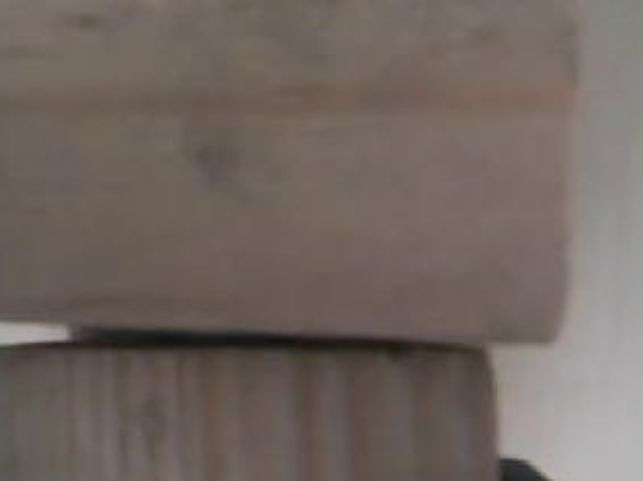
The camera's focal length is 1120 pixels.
(1) Please verify whether the lens is less than 7.5 cm from the surface at (639, 134). (yes/no)
Solution: No.
(2) closest to cam between the surface at (60, 96) and the surface at (628, 89)?
Solution: surface at (60, 96)
(3) Work out how far the surface at (153, 368) is from the camera's viewpoint. In centimetres, please. Digits only.
Solution: 9.5
(4) Based on this photo, what's the distance between the surface at (178, 382) and the surface at (628, 89) in centimetres? Digits only.
Solution: 8.0
(5) Looking at this photo, what's the depth of the surface at (362, 470) in centimetres? Digits only.
Solution: 9.6
